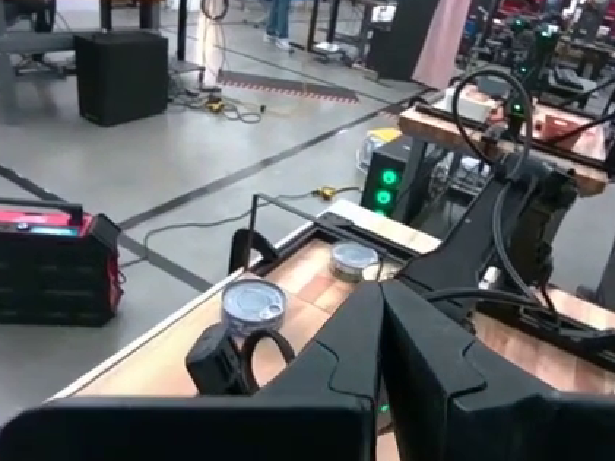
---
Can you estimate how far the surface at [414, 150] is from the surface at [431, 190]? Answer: About 64 centimetres
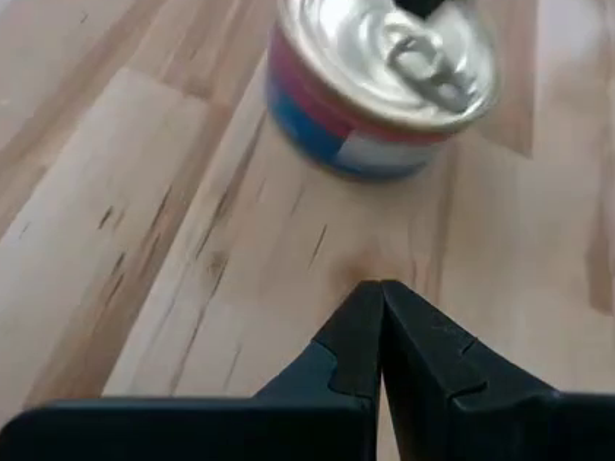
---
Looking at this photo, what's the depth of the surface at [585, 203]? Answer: About 21 centimetres
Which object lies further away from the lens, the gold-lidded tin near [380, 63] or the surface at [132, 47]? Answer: The surface at [132, 47]
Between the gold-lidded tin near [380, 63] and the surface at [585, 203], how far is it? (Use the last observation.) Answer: About 13 centimetres
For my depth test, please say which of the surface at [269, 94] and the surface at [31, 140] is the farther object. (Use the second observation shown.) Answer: The surface at [269, 94]
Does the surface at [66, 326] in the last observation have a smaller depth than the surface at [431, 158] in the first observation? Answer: Yes
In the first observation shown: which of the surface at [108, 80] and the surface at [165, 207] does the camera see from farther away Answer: The surface at [108, 80]
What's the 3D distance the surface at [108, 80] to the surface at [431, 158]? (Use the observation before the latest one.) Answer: About 220 centimetres
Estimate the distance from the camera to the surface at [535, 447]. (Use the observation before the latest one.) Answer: About 4 centimetres
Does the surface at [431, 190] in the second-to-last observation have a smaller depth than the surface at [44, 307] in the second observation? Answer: No
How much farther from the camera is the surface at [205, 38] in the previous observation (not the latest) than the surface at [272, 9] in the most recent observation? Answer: 448 centimetres
